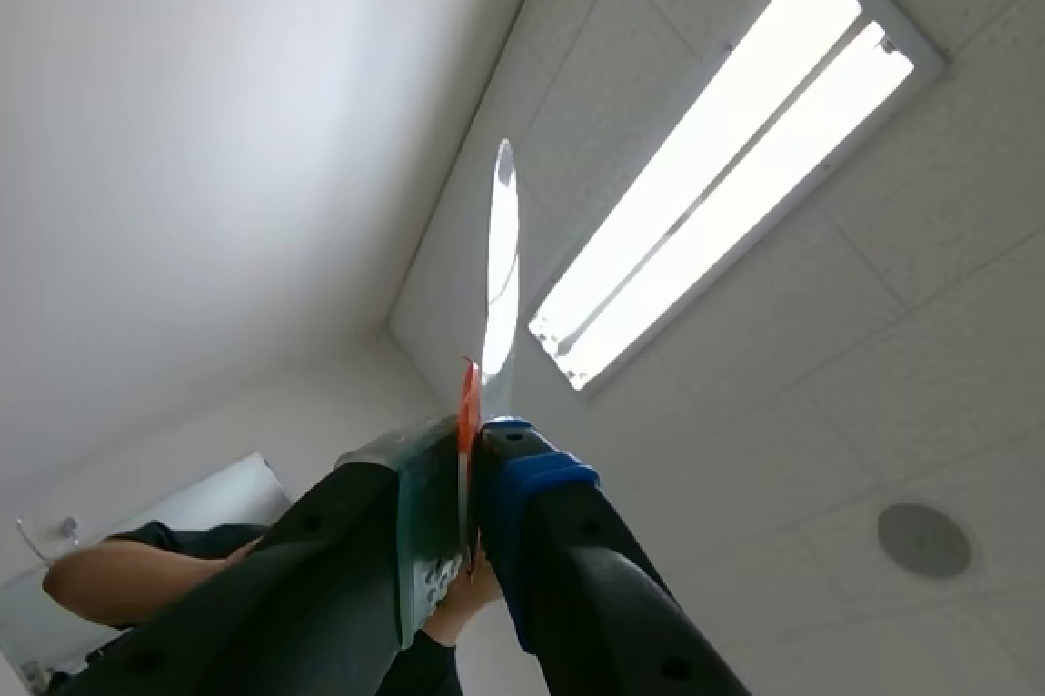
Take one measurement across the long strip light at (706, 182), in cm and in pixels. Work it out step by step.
Actual size ≈ 21.9 cm
Endpoints: (667, 142), (750, 228)
Size in the image = √((750 - 667)² + (228 - 142)²) = 120 px
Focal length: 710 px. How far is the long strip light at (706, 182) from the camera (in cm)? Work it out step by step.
Depth = focal length × actual size / size in the image = 710 × 21.9 / 120 = 129.6 cm
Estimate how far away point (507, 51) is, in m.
1.480
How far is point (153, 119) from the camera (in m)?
1.174
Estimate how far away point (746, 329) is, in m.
1.415
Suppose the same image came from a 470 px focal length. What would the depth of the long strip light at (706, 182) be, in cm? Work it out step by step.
Depth = focal length × actual size / size in the image = 470 × 21.9 / 120 = 85.8 cm
